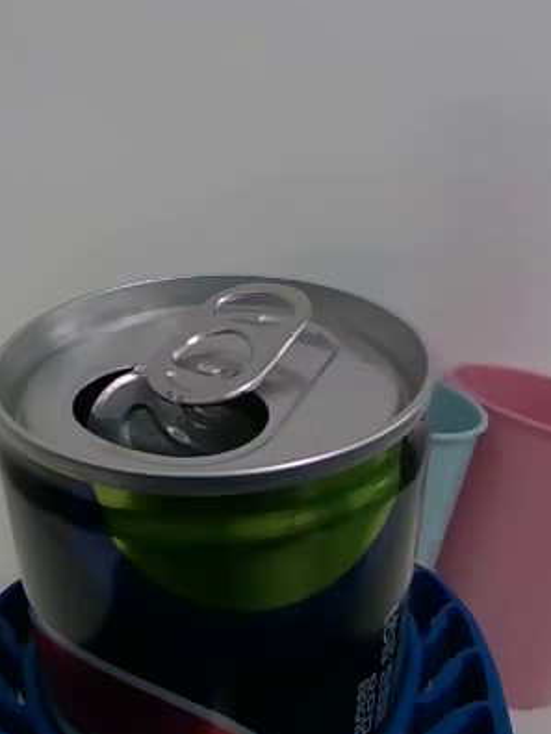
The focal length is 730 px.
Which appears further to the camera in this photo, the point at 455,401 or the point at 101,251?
the point at 455,401

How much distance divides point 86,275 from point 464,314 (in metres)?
0.313

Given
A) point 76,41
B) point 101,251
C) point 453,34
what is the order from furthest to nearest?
1. point 453,34
2. point 101,251
3. point 76,41

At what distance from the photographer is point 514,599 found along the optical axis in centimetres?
53.4

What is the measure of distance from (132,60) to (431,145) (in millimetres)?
233

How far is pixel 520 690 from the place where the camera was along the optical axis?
55.7 centimetres

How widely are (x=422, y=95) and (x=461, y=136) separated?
0.155 ft

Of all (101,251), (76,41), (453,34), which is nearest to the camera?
(76,41)

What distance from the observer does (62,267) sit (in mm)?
480

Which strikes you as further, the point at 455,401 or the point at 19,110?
the point at 455,401

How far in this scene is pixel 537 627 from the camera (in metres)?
0.540

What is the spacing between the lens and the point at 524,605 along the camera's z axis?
0.535 meters

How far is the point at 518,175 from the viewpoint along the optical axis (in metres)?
0.591

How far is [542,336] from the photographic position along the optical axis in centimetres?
65.4

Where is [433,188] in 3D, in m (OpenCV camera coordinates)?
(0.122, -0.139, 0.565)

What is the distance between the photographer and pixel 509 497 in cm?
51.9

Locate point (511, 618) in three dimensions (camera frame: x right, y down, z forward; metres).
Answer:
(0.168, 0.180, 0.539)

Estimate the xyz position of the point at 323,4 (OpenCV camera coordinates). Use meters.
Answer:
(0.033, -0.248, 0.488)

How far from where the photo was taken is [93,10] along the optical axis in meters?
0.436

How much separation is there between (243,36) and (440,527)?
347 mm

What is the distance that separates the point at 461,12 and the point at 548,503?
0.356 metres

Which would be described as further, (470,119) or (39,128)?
(470,119)

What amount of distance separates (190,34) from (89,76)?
0.072m
